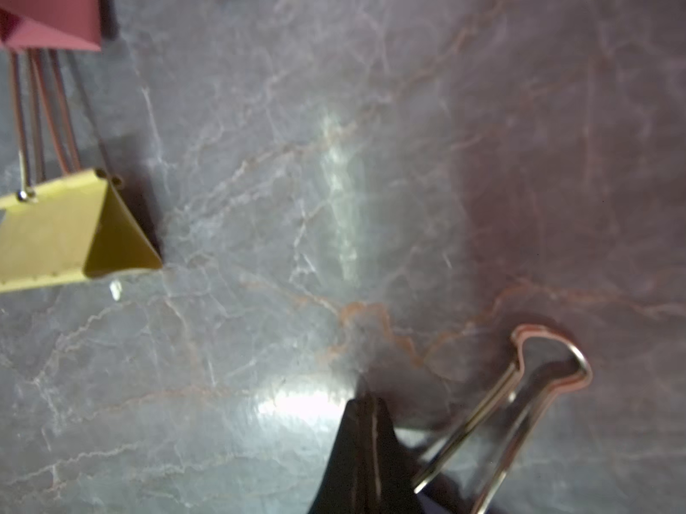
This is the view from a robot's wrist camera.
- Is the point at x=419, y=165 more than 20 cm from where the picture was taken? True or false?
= False
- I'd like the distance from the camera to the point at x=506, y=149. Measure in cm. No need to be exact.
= 7
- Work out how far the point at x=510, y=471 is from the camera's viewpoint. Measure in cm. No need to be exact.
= 9
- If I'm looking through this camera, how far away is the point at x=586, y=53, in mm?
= 64
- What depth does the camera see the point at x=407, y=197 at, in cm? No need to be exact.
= 8
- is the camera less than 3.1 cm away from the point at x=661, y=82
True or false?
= False
